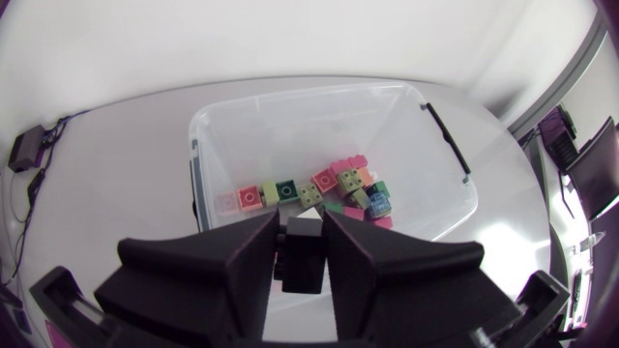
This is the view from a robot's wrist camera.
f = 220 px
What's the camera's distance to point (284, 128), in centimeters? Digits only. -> 25.2
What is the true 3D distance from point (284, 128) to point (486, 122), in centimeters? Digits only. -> 73.4
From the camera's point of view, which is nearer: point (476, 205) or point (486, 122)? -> point (476, 205)
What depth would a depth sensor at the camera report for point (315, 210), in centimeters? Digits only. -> 31.3
